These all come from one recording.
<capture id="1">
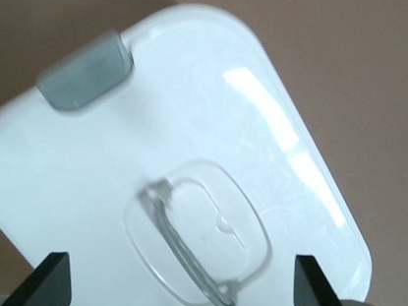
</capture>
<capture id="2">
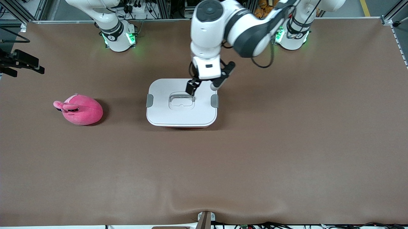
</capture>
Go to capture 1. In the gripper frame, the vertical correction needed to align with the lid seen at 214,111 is 6.7cm up.
